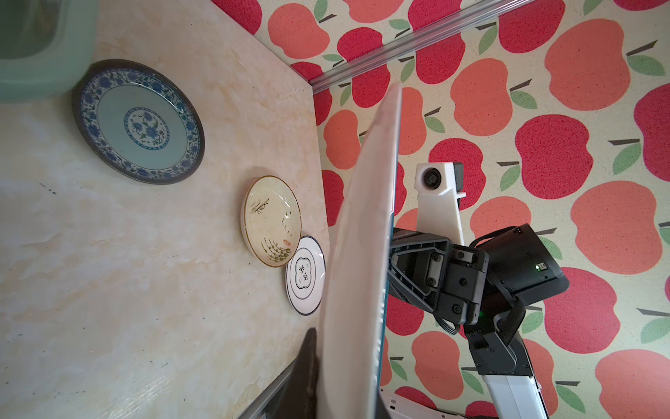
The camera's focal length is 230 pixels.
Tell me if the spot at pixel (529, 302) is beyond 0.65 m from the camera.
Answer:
no
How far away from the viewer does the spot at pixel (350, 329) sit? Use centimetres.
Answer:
Somewhere near 6.2 cm.
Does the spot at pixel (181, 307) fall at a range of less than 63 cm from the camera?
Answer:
yes
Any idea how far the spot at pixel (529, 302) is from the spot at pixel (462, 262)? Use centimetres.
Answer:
It comes to 11.4 cm.
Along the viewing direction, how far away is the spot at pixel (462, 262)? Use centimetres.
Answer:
Maybe 22.3 cm.
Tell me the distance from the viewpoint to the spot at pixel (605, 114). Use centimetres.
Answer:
Close to 51.3 cm.
